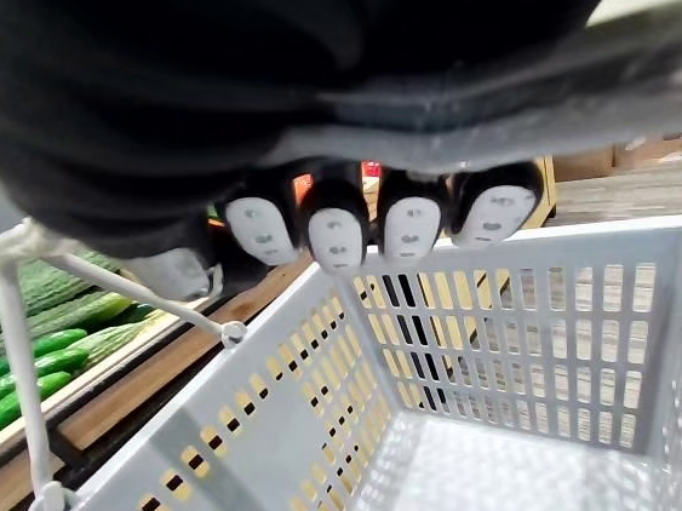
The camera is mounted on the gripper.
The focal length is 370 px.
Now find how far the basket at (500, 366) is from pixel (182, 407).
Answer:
Estimated: 0.231m.
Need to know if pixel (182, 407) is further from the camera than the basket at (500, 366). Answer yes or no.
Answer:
No
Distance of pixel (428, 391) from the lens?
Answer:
Depth: 0.338m.
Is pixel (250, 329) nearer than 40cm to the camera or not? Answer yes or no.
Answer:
Yes
